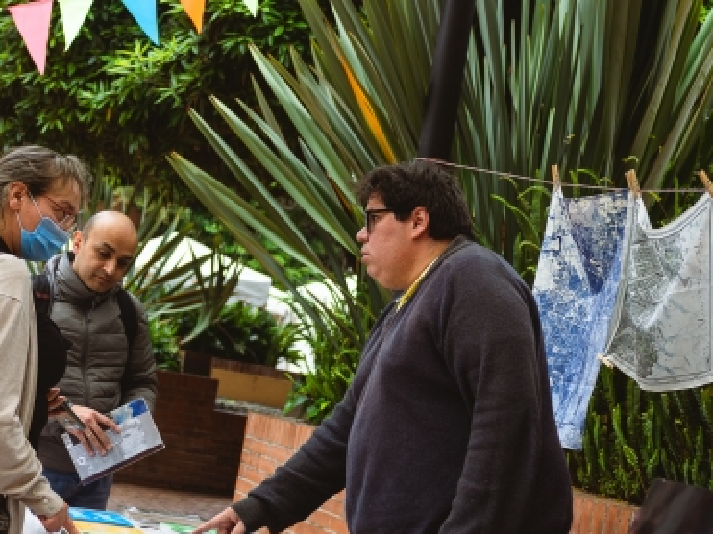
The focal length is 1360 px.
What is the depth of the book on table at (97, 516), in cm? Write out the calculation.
Edges: (68, 512), (130, 520)
Real size ≈ 19.2 cm
Size in pixels = √((130 - 68)² + (520 - 512)²) = 63 px
Distance = focal length · real size / size in pixels = 1360 · 19.2 / 63 = 414.5 cm
